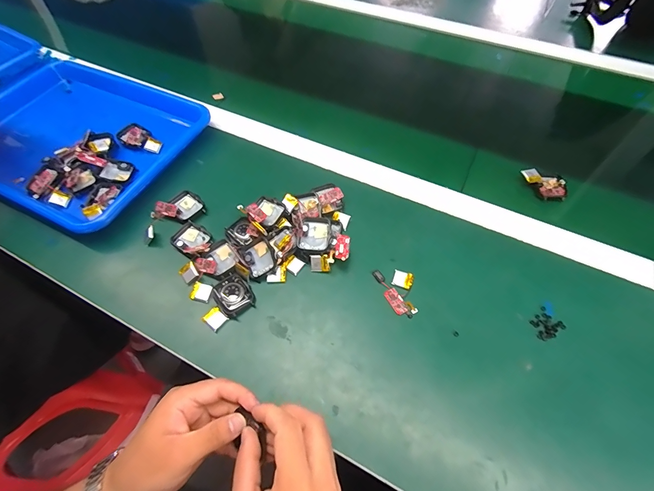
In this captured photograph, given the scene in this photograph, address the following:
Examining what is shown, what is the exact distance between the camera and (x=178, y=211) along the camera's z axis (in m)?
0.432

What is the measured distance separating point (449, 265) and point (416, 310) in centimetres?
7.1

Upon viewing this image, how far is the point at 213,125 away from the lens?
51.5cm

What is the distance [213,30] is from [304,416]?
1.487m

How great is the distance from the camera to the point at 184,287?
38.2 centimetres

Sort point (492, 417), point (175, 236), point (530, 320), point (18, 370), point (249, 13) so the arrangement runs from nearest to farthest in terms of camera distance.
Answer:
point (492, 417)
point (530, 320)
point (175, 236)
point (18, 370)
point (249, 13)

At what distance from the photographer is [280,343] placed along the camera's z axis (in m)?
0.351

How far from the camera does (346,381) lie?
0.332m

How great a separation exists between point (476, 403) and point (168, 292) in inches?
13.30

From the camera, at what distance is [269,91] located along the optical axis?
0.541 meters

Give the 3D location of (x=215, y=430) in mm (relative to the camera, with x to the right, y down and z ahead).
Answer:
(-93, 154, 284)

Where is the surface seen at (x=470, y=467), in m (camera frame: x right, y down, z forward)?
(0.124, 0.192, 0.295)

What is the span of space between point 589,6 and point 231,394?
0.913 m

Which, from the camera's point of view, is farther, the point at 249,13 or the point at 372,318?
the point at 249,13

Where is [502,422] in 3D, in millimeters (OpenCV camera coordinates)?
(161, 162, 312)

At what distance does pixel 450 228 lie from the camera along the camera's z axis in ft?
1.382

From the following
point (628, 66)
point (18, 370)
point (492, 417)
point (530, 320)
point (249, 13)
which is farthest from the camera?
point (249, 13)

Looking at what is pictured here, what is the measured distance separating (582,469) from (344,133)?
482mm

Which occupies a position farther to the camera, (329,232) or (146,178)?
(146,178)

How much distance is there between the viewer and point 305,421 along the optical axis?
0.268 meters

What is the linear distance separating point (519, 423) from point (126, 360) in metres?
0.970

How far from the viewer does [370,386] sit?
331 millimetres

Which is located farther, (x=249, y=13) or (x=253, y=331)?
(x=249, y=13)
